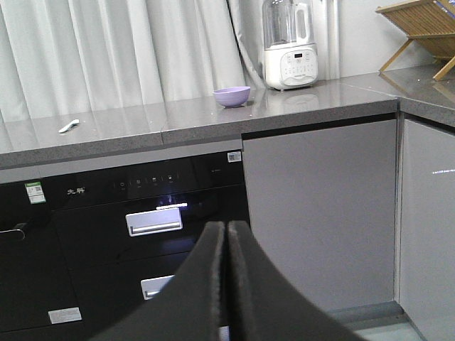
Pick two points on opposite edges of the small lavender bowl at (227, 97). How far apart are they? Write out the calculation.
Physical size ≈ 11.4 cm
Edges: (216, 99), (249, 94)
Size in the image = √((249 - 216)² + (99 - 94)²) = 33 px
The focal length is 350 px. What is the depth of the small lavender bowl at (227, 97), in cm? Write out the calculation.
Distance from the camera = focal length · physical size / size in the image = 350 · 11.4 / 33 = 120.9 cm
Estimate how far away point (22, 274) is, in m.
1.123
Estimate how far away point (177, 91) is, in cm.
162.3
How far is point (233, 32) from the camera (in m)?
1.562
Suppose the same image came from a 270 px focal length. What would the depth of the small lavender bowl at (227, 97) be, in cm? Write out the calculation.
Distance from the camera = focal length · physical size / size in the image = 270 · 11.4 / 33 = 93.3 cm
